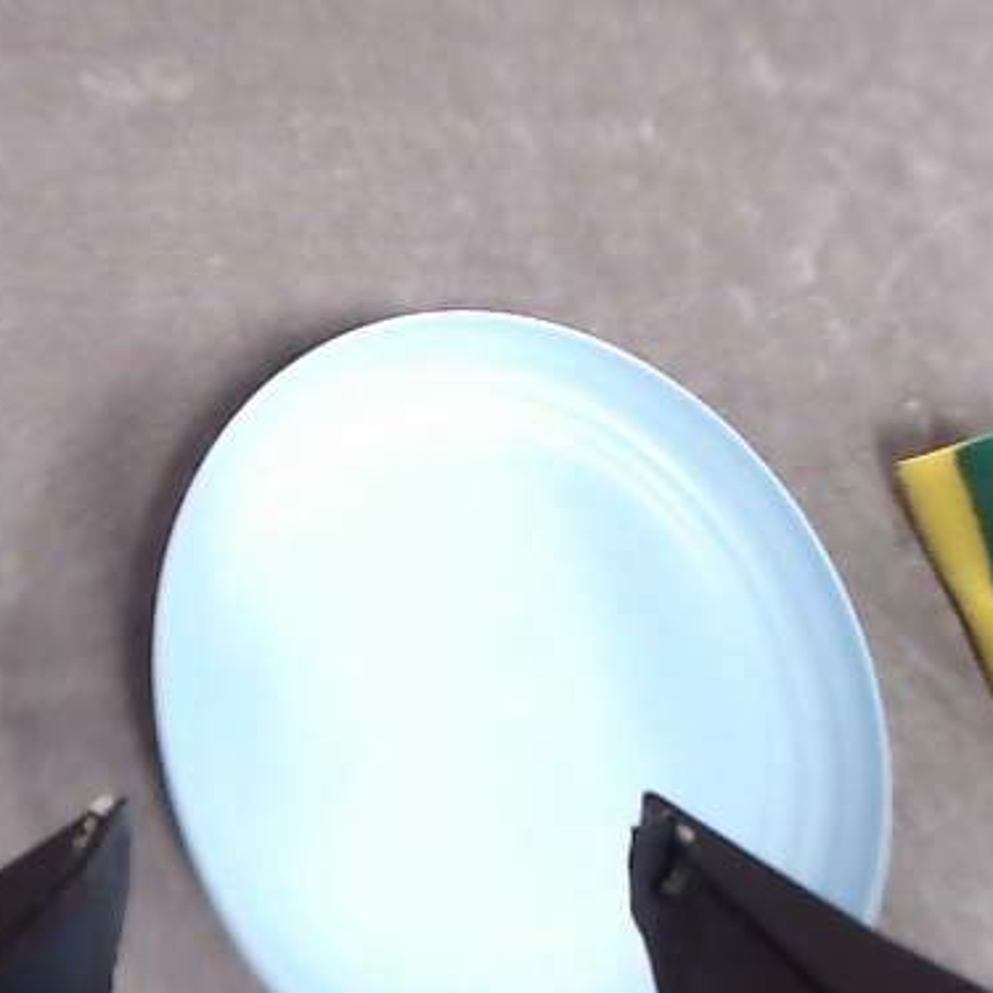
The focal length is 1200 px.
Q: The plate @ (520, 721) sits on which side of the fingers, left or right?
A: Right for the plate @ (520, 721).
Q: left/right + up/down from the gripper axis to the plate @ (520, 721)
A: It's 36 millimeters to the right and 68 millimeters down in the gripper's frame.
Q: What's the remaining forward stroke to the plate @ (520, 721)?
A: Close to 166 millimeters.
